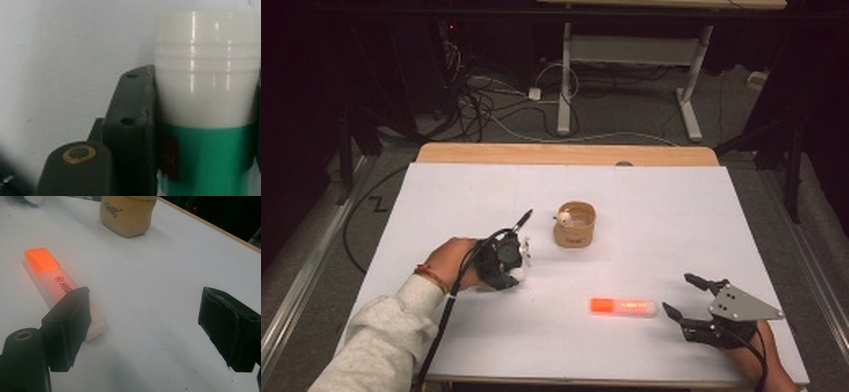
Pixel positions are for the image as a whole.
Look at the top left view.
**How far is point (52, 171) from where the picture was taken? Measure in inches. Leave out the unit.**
3

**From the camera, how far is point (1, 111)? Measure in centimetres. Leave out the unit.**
13

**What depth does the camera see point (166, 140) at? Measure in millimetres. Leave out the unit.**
92

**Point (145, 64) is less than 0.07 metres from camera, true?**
no

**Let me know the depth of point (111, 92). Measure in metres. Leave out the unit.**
0.12

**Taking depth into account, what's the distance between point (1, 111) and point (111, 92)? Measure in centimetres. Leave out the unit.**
4

